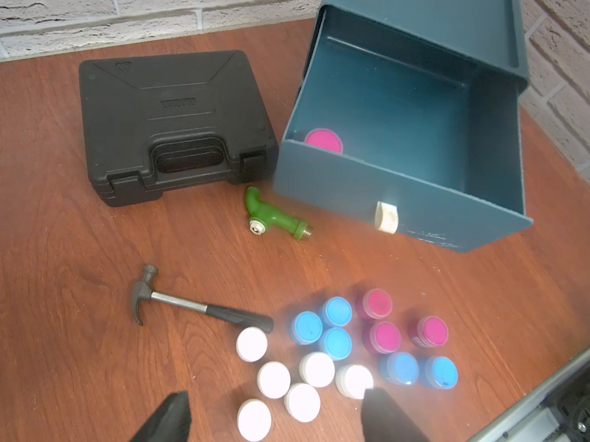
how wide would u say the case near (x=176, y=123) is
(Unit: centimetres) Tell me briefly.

The breadth of the case near (x=176, y=123) is about 22.8 centimetres.

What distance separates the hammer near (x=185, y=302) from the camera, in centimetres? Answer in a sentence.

From the lens, the hammer near (x=185, y=302) is about 34.4 centimetres away.

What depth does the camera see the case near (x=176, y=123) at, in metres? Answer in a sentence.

Measured from the camera, the case near (x=176, y=123) is 0.369 metres away.

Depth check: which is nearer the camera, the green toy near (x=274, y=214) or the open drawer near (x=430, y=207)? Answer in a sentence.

The nearer to the camera, of the green toy near (x=274, y=214) and the open drawer near (x=430, y=207), is the open drawer.

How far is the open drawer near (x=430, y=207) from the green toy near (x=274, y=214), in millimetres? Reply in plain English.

Straight-line distance, the open drawer near (x=430, y=207) to the green toy near (x=274, y=214): 215 millimetres.

